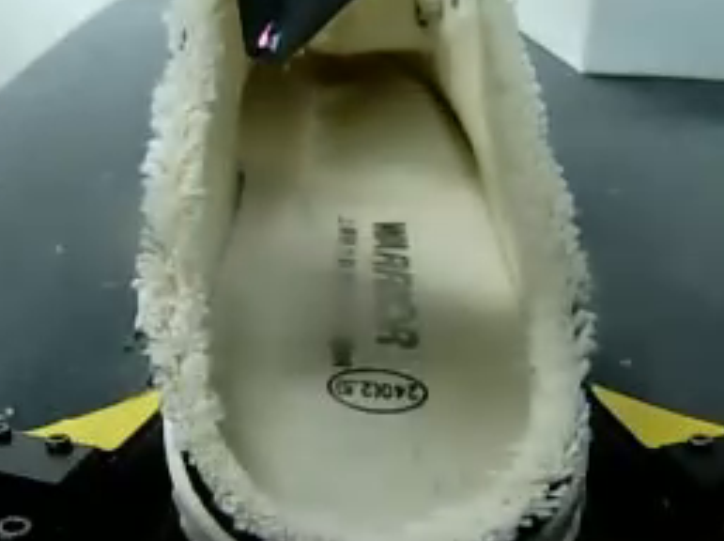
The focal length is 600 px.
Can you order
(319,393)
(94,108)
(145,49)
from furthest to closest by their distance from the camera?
(145,49)
(94,108)
(319,393)

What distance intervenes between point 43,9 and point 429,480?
1.670 meters

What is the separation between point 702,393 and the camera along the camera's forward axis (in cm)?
13.5

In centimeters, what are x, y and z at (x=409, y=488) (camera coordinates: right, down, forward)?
(0.7, 3.3, 8.6)

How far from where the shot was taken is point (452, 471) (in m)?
0.088

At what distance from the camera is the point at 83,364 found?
14.3 cm

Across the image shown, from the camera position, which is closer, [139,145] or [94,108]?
[139,145]

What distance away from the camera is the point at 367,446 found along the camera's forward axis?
9.3cm

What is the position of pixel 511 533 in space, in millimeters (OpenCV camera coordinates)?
(19, 36, 72)

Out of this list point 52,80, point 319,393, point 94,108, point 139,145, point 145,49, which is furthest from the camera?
point 145,49

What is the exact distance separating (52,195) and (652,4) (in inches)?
14.22

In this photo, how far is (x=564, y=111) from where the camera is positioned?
296 mm

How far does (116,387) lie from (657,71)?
1.234 ft

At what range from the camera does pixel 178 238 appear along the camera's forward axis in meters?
0.093

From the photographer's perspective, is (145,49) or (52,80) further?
(145,49)

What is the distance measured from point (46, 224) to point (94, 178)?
0.118ft

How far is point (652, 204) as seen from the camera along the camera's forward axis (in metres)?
0.214

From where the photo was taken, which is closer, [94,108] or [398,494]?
[398,494]

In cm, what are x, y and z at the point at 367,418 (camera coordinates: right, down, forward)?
(0.1, 2.5, 9.9)

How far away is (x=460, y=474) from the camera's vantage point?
0.087 meters

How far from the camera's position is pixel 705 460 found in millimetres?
73

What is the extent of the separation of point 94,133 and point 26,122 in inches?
2.14

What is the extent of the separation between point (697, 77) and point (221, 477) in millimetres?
414
